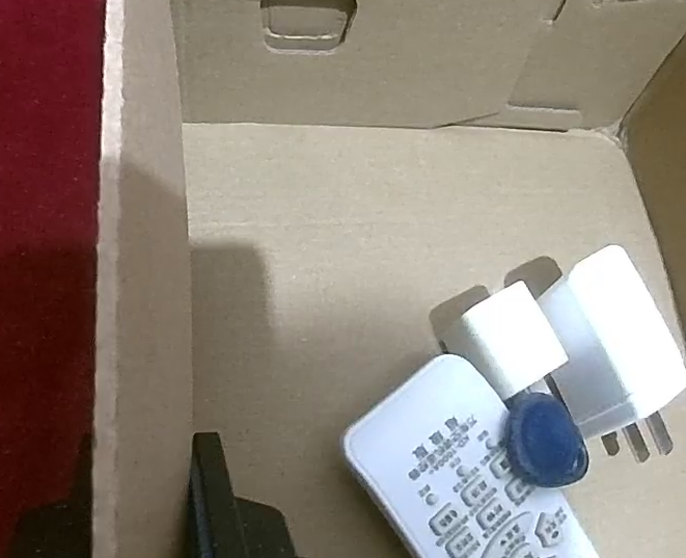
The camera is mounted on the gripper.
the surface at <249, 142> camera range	229 millimetres
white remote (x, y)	<488, 528>
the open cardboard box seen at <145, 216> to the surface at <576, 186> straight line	206 millimetres
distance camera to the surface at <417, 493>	166 millimetres
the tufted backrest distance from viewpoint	tufted backrest not found
